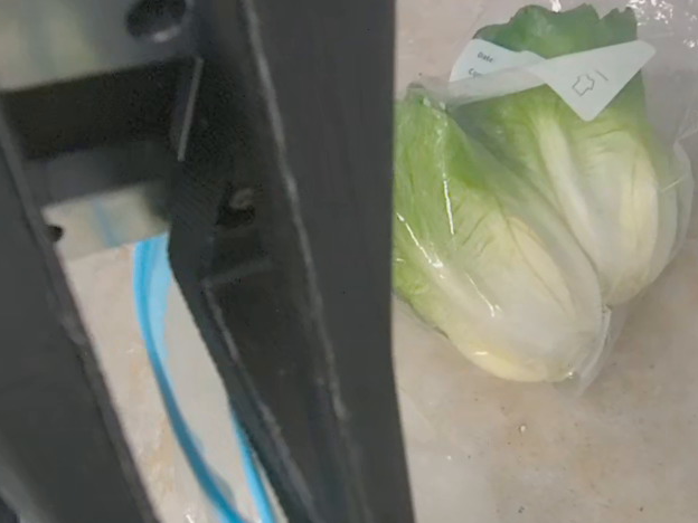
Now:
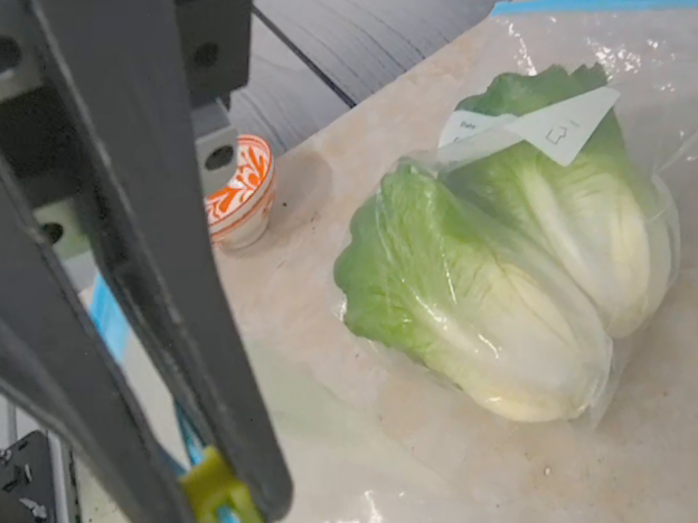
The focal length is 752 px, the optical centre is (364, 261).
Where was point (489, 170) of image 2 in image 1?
[502, 109]
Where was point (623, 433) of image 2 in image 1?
[603, 400]
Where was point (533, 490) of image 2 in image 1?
[505, 445]
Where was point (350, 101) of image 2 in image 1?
hidden
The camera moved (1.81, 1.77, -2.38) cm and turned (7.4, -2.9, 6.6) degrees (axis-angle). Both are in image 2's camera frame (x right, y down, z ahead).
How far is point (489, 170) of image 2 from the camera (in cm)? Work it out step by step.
In image 1: (502, 109)
Lens distortion: small, but non-square pixels can throw off triangulation
Estimated depth ~ 43.6 cm
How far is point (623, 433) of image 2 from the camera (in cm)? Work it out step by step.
In image 1: (603, 400)
Lens distortion: small, but non-square pixels can throw off triangulation
Estimated depth ~ 42.5 cm
